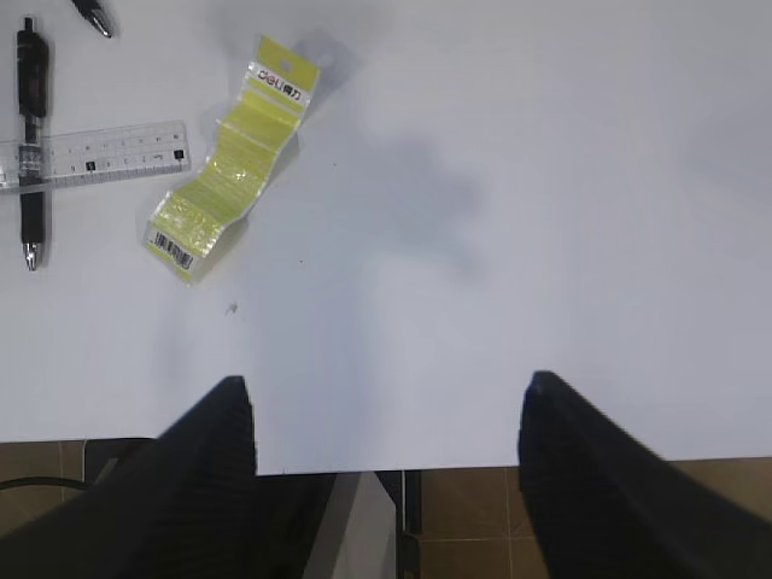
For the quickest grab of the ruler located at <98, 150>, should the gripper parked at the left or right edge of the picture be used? left
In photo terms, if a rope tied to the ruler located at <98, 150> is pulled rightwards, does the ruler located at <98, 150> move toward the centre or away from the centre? toward the centre
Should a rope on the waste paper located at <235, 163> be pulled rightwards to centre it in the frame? yes
